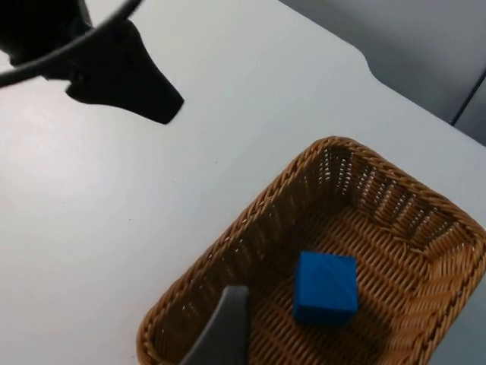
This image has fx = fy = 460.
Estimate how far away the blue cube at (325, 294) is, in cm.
41.3
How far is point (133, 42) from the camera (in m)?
0.248
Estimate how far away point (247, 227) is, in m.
0.419
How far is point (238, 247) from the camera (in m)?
0.420
